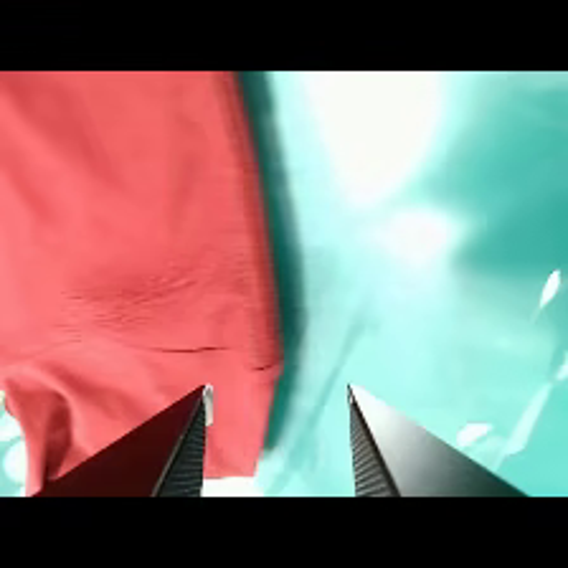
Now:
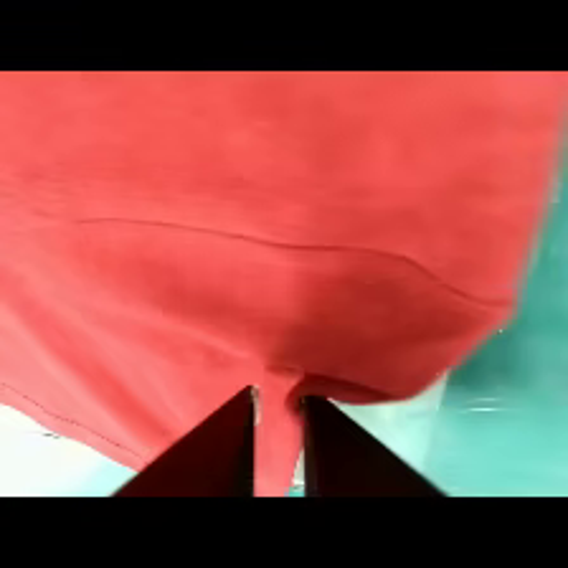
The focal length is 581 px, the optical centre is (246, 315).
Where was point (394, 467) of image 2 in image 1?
on the gripper
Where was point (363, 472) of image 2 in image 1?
on the gripper
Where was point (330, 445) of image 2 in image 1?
on the gripper
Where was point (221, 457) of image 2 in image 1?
on the gripper
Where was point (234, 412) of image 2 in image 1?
on the gripper
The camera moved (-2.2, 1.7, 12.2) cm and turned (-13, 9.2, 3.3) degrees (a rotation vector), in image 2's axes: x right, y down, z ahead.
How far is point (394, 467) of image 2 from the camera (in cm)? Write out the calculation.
In image 1: it moves with the camera, so can't triangulate
Depth ≈ 11.7 cm
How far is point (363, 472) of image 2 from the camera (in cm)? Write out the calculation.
In image 1: it moves with the camera, so can't triangulate
Depth ≈ 11.4 cm
